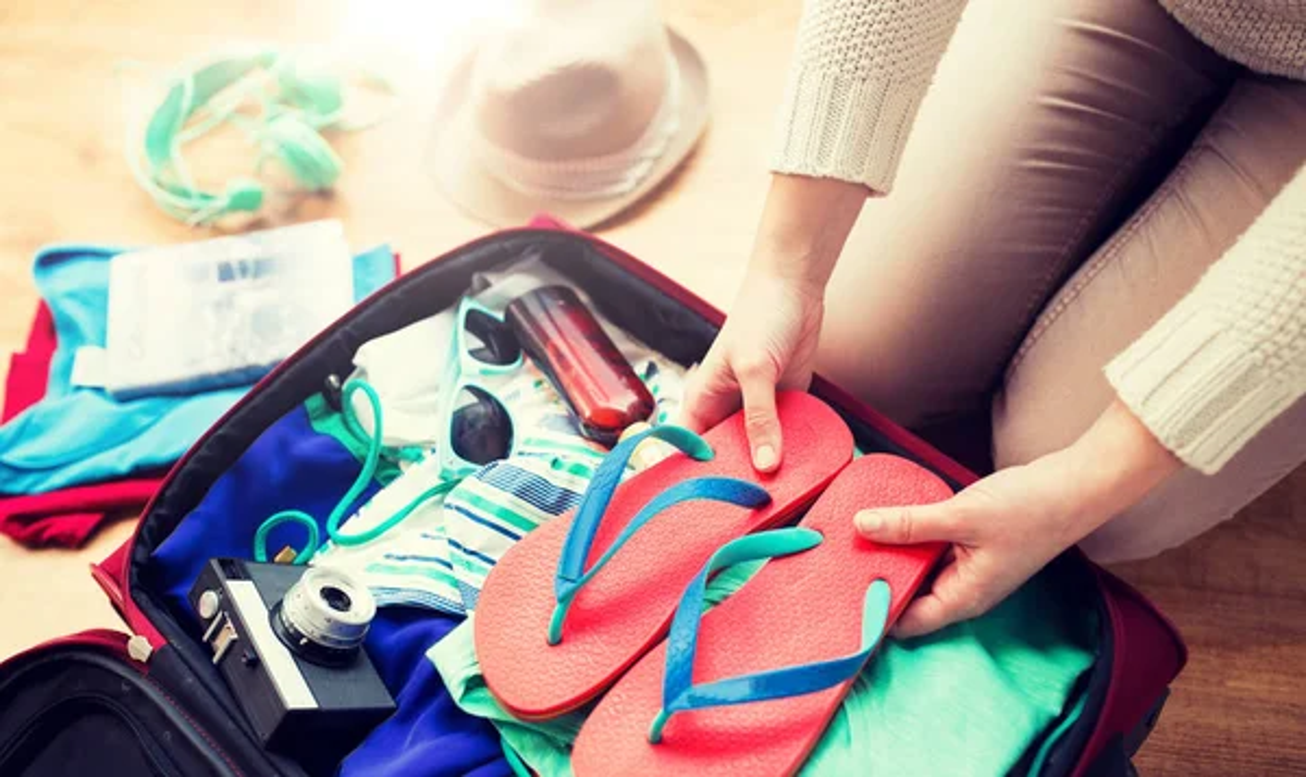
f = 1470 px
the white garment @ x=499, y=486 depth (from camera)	90.8 centimetres
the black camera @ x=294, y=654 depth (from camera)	81.8 centimetres
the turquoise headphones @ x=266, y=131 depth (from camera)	128.8 centimetres
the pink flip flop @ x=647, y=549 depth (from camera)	86.2 centimetres
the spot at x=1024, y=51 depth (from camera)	97.2 centimetres
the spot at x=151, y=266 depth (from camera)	120.9 centimetres
